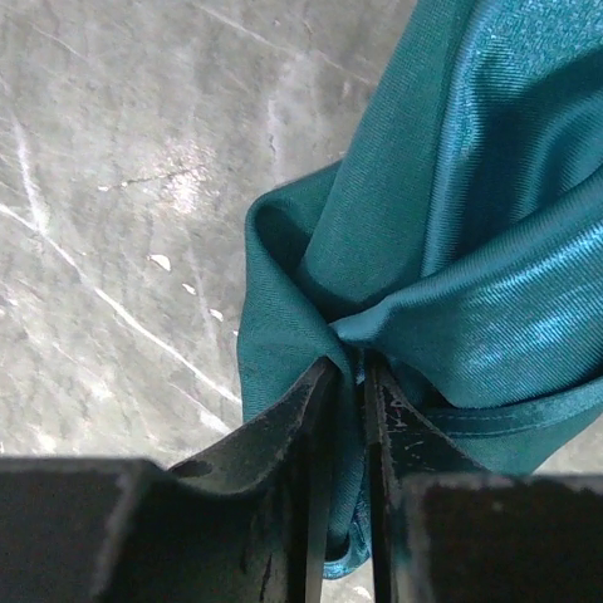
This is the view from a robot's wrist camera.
the cloth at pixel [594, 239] L/R of the jaws: right
camera depth of the cloth: 9.7 cm
